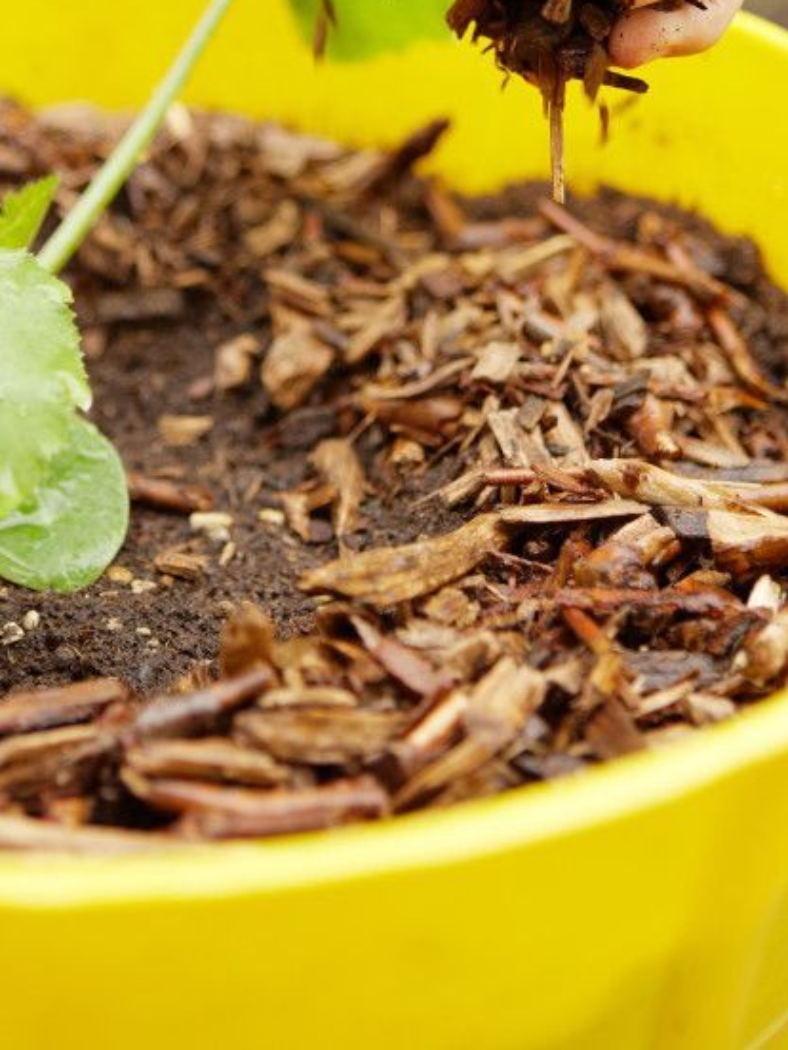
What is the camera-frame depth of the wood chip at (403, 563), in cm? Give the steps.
Opposite edges: (304, 590), (505, 529)
True span across the line of sight ≈ 4.1 cm
Span in pixels = √((505 - 304)² + (590 - 529)²) = 210 px
Focal length ≈ 1940 px
Depth = focal length × true span / span in pixels = 1940 × 4.1 / 210 = 37.9 cm
